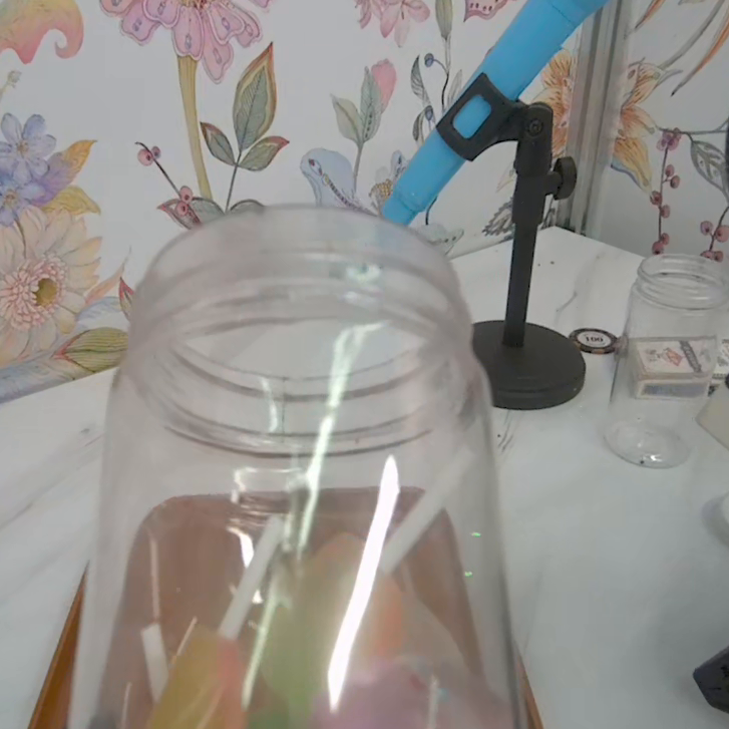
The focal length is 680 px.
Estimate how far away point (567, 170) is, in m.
0.478
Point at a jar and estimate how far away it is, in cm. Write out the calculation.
Position in the image: (682, 288)
Edges: (643, 465), (692, 255)
Size in the image = sqrt((692 - 643)^2 + (465 - 255)^2) = 216 px
Physical size ≈ 12.9 cm
Distance from the camera = focal length * physical size / size in the image = 680 * 12.9 / 216 = 40.6 cm
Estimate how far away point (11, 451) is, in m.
0.489
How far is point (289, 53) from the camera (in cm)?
60.4
